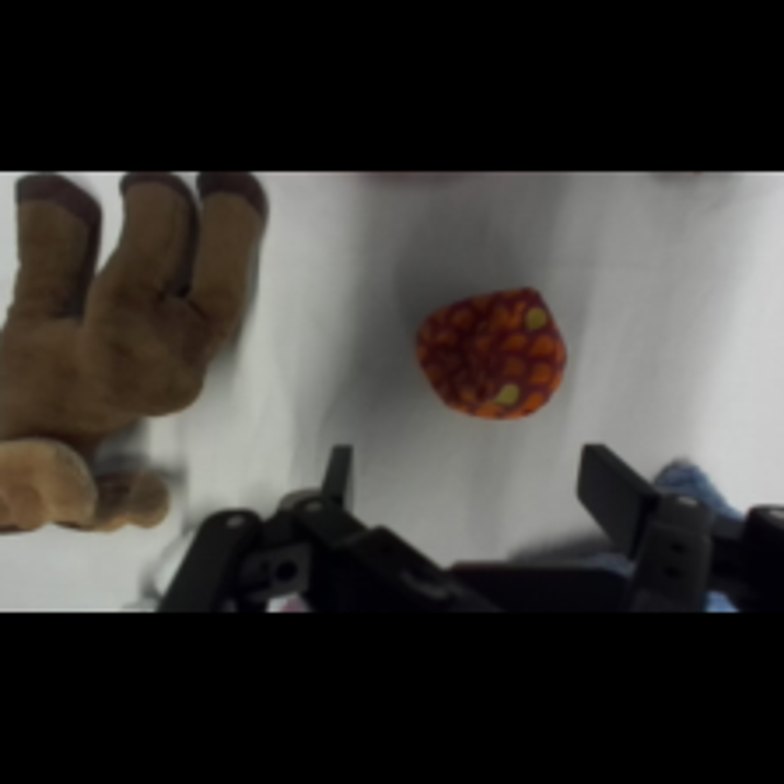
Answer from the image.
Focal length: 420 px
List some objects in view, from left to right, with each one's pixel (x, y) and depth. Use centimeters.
1. brown plush toy: [85, 355]; 18.1 cm
2. orange patterned bean bag: [502, 355]; 20.4 cm
3. blue fabric: [680, 477]; 26.4 cm

